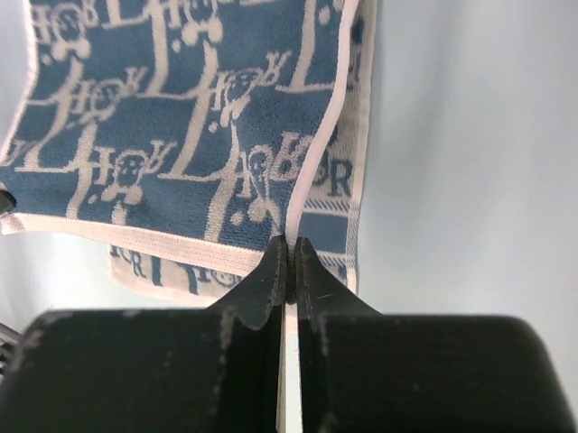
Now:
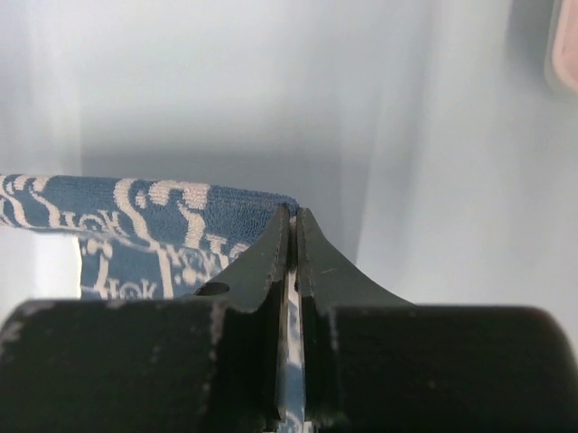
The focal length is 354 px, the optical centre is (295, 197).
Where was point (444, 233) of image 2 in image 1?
[517, 18]
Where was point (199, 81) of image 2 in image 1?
out of view
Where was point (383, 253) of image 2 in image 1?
[433, 57]
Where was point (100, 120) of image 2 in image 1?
out of view
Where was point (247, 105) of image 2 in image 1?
out of view
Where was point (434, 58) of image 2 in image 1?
out of view
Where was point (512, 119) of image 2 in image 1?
out of view
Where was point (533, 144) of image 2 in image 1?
out of view
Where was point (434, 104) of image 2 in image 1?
out of view
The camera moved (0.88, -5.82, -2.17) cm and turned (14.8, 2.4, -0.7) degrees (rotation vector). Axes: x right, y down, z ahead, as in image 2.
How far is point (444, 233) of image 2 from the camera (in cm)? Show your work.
In image 1: (517, 18)
Lens distortion: small
Corrected for the turn = (517, 18) rotated by (-14.8, -2.4, 0.7) degrees = (480, 127)
Parallax in y = 127 - 233 = -106 px
Pixels from centre = 127 - 197 = -70 px
Depth = (focal length · move down - pixels from centre · move ahead) / parallax = (354 · (-5.82) - (-70) · (-2.17)) / (-106) = (-2060.28 - 151.9) / (-106) = -2212.18 / (-106) = 20.9 cm
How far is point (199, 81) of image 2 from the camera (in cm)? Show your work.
In image 1: out of view, so can't triangulate
Estimated depth ≈ 28.3 cm
